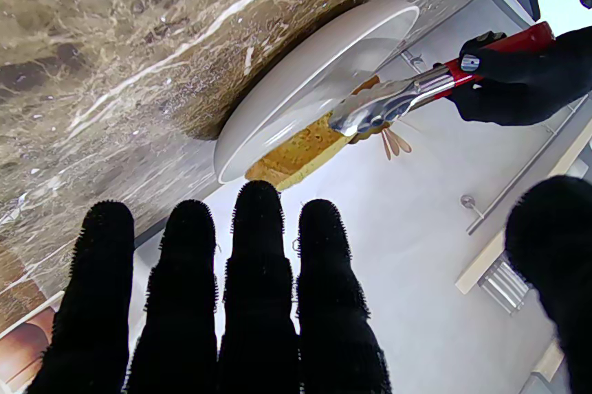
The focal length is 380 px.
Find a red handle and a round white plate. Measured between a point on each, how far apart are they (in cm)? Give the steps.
Red handle: at (534, 38), depth ≈ 33.8 cm
Round white plate: at (280, 95), depth ≈ 27.7 cm
Difference in the image plane ≈ 24.4 cm
Depth difference = 33.8 - 27.7 = 6.1 cm
Distance = sqrt(difference in the image plane^2 + depth difference^2) = sqrt(24.4^2 + 6.1^2) = 25.2 cm
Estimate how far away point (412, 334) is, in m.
0.68
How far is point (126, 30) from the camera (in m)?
0.16
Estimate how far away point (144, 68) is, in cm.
18.8
